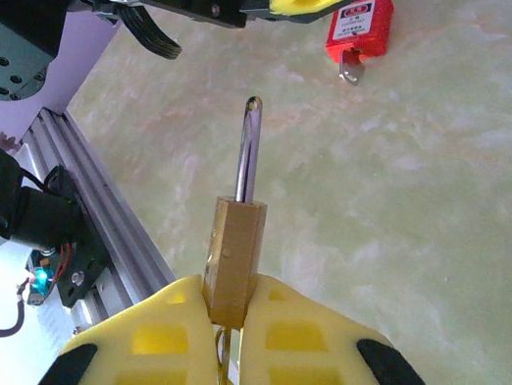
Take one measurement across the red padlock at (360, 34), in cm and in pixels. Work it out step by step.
Real size ≈ 4.1 cm
Opposite edges: (330, 30), (387, 39)
Apparent size = √((387 - 330)² + (39 - 30)²) = 58 px
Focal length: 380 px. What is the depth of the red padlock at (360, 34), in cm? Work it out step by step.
Depth = focal length · real size / apparent size = 380 · 4.1 / 58 = 26.9 cm
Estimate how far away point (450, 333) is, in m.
0.182
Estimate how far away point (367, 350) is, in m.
0.062
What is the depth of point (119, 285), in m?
0.360
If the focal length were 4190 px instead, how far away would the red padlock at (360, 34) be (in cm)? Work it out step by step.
Depth = focal length · real size / apparent size = 4190 · 4.1 / 58 = 296.2 cm
